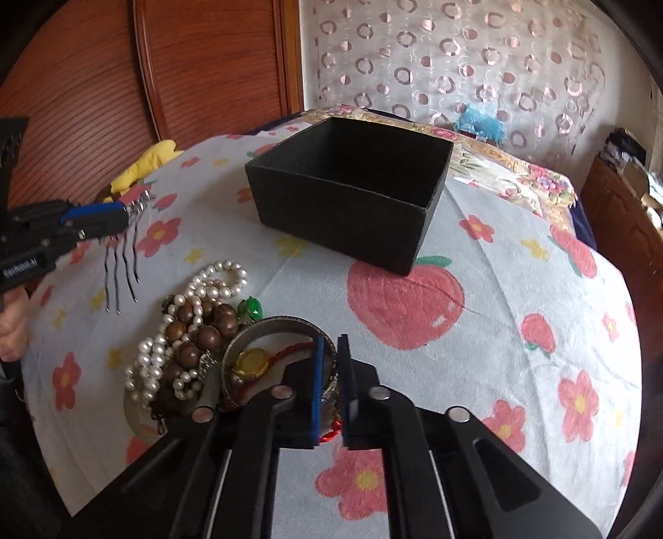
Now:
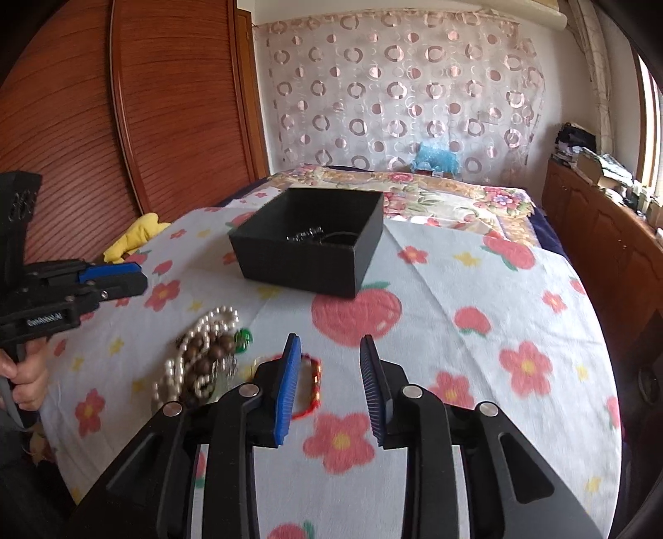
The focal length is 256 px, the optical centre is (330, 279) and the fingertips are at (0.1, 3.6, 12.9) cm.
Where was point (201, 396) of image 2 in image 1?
[184, 398]
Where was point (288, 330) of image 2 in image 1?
[313, 309]
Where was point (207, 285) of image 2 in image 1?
[213, 228]
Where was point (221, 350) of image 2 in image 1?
[216, 334]
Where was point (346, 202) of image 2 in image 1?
[405, 144]
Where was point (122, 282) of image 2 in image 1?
[104, 222]
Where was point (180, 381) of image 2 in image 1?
[156, 375]
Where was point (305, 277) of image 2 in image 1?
[344, 234]
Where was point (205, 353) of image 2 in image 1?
[194, 334]
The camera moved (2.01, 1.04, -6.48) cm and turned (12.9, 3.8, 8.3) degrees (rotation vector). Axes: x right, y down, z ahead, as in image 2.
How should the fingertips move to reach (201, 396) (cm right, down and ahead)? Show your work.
Same point in image 1: (184, 398)
Lens distortion: significant, but it mostly cancels in the depth
Without the rotation = (184, 398) rotated by (-12.9, -3.8, -8.3) degrees = (162, 513)
Shift in y = 513 - 396 = 117 px
Pixels from centre = 513 - 279 = 234 px
Depth = (focal length * move down - pixels from centre * move ahead) / shift = (256 * 1.04 - 234 * (-6.48)) / 117 = (266.24 - (-1516.32)) / 117 = 1782.56 / 117 = 15.2 cm
Right of the camera ≈ -9.2 cm
Down from the camera ≈ 8.3 cm
From the fingertips = (right, down, depth) - fingertips = (-9.2, 8.3, 15.2) - (0.1, 3.6, 12.9) = (-9.3, 4.7, 2.3) cm
Between the fingers? no
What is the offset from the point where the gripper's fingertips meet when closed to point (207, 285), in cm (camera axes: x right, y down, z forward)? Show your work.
Same point in image 1: (213, 228)
Lens distortion: too large to triangulate
Estimated depth ≈ 27.0 cm
Right of the camera ≈ -14.1 cm
Down from the camera ≈ 0.6 cm
From the fingertips = (right, down, depth) - fingertips = (-14.1, 0.6, 27.0) - (0.1, 3.6, 12.9) = (-14.2, -3.0, 14.1) cm
Between the fingers? no
